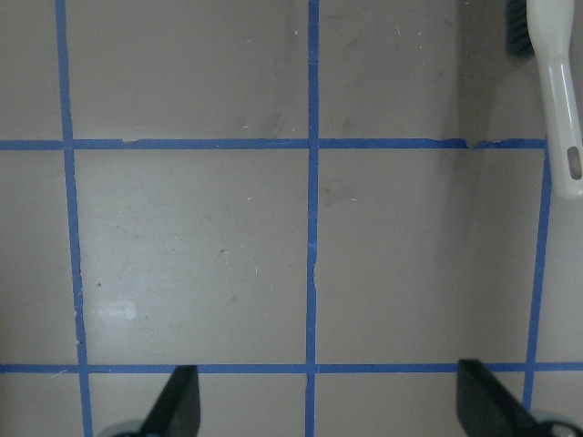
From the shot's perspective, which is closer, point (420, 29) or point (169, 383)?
point (169, 383)

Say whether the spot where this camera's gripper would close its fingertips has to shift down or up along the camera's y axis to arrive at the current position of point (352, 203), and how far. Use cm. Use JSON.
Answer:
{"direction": "up", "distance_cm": 7.5}

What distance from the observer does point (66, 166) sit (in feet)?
1.386

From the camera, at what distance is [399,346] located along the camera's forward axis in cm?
45.2

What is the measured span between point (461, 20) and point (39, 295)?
0.507 meters

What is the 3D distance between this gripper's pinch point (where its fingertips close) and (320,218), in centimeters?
27.8

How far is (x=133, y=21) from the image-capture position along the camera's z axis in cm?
40.1

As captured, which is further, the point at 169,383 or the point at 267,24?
the point at 267,24

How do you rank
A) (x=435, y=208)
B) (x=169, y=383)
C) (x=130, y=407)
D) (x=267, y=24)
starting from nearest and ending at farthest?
1. (x=169, y=383)
2. (x=267, y=24)
3. (x=435, y=208)
4. (x=130, y=407)

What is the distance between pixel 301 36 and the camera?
0.405 m

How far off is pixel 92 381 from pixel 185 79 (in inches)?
13.20

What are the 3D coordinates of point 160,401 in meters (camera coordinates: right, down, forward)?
(-0.038, 0.052, 0.120)

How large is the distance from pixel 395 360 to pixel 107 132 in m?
0.380

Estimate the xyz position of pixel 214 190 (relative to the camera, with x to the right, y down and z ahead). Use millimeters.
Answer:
(-79, -30, 427)

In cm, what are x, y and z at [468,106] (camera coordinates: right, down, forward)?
(17.3, -11.2, 41.6)

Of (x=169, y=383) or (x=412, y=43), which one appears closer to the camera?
(x=169, y=383)

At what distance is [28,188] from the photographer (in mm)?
426

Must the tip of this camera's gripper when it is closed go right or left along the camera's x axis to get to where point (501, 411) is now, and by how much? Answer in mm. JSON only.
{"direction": "right", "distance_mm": 44}

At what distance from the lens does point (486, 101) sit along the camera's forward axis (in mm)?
415

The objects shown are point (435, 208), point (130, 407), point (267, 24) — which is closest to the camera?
point (267, 24)

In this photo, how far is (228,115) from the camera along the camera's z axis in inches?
16.37

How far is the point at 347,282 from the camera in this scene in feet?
1.449

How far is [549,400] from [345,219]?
305 mm

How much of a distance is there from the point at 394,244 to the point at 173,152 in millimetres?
243

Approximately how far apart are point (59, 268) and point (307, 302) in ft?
0.853

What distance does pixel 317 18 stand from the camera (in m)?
0.403

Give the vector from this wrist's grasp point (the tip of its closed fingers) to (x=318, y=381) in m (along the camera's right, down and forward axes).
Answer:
(0.015, 0.117, 0.297)
